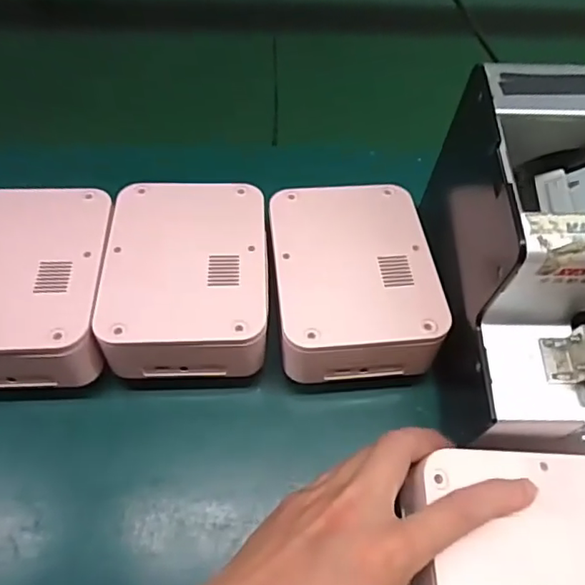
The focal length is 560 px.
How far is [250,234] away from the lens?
354mm

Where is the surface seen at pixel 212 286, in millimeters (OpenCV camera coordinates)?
(-47, -4, 330)

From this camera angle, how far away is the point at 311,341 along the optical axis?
1.018ft

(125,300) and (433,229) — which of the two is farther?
(433,229)

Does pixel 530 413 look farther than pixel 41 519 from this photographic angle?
No

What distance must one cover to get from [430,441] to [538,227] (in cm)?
12.5

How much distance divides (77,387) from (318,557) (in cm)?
17.8

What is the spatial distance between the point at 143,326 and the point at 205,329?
3.6 cm

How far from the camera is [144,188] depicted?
376 millimetres

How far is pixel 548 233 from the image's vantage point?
0.807 feet

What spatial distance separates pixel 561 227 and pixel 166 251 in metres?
0.22

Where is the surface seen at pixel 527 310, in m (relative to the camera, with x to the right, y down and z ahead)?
(0.129, 0.010, 0.304)

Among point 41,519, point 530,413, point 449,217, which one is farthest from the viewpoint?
point 449,217

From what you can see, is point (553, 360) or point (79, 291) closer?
point (553, 360)

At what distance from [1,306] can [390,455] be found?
0.744ft

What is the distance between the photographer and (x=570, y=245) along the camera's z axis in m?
0.24

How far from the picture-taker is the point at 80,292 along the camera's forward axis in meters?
0.32

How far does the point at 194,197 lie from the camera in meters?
0.37

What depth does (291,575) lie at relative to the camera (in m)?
0.24

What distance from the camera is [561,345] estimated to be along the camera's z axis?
290 millimetres

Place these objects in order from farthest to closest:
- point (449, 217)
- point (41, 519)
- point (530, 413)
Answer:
point (449, 217)
point (41, 519)
point (530, 413)

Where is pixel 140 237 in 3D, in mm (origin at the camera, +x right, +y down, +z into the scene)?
(-96, -34, 349)

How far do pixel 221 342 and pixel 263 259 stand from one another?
0.06m
